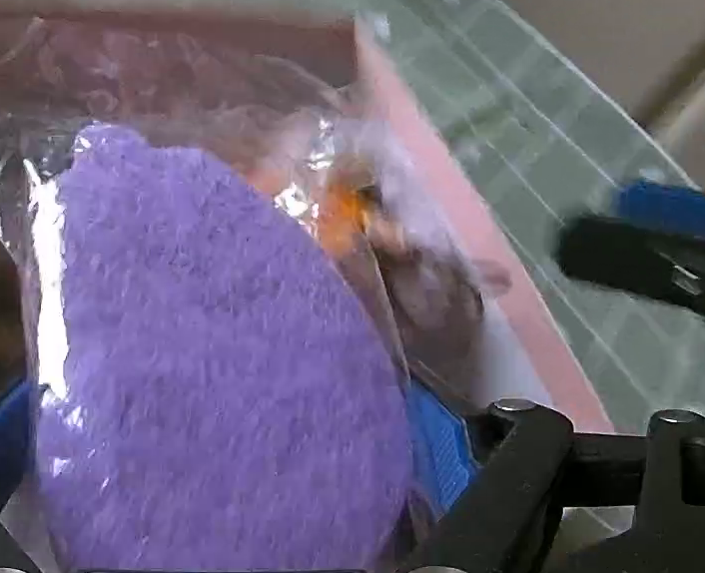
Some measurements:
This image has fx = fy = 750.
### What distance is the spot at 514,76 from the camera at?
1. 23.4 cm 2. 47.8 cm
2

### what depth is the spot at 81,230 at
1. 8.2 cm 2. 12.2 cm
2

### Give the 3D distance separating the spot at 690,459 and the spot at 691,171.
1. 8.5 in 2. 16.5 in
2

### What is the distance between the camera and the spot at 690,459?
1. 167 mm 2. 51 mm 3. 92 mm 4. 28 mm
3

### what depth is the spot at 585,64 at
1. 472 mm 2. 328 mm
1

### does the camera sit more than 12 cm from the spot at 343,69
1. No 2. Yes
2

